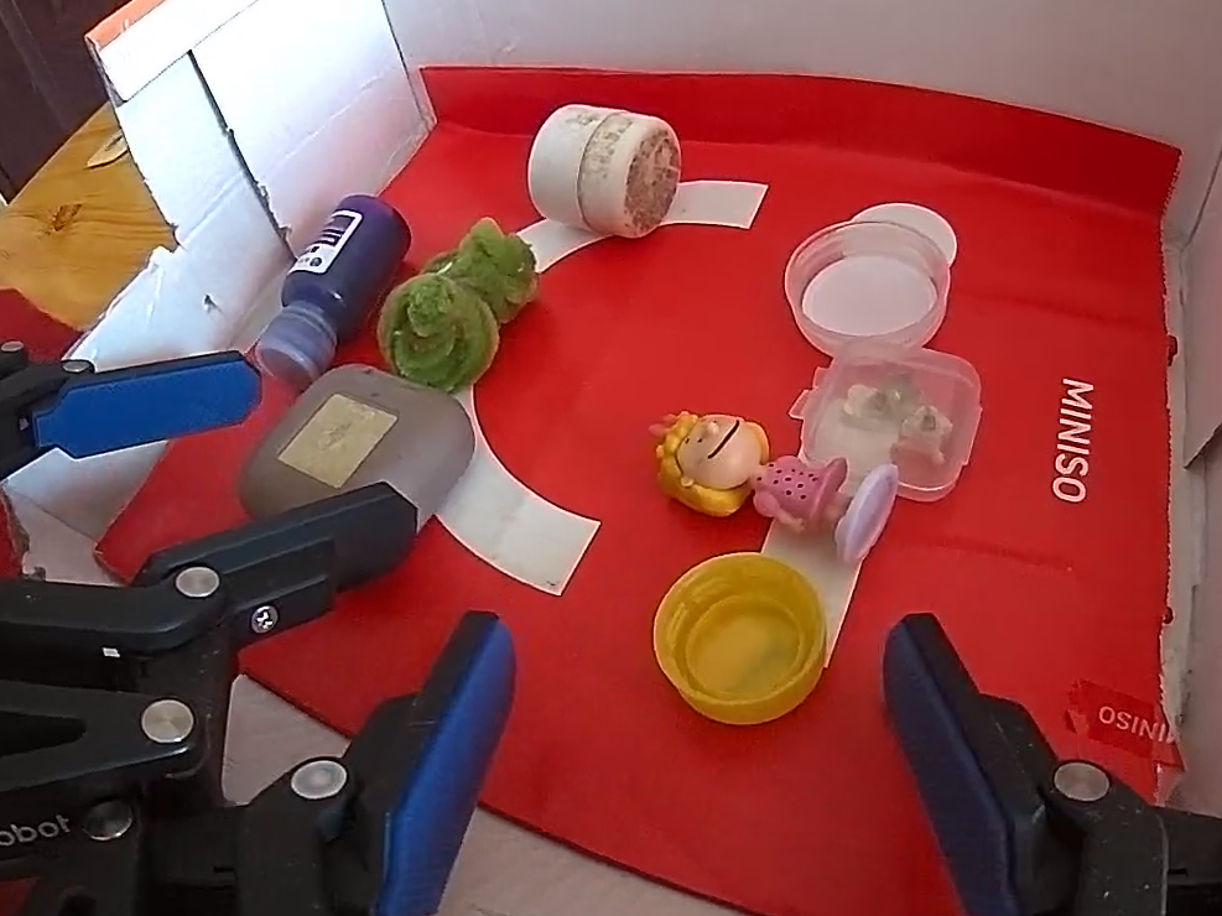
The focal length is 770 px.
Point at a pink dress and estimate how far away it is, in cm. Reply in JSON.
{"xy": [793, 489], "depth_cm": 14.4}
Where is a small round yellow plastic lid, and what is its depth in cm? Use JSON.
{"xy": [737, 635], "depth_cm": 13.9}
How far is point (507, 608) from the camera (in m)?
0.151
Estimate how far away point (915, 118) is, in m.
0.203
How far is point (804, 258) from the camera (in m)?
0.191
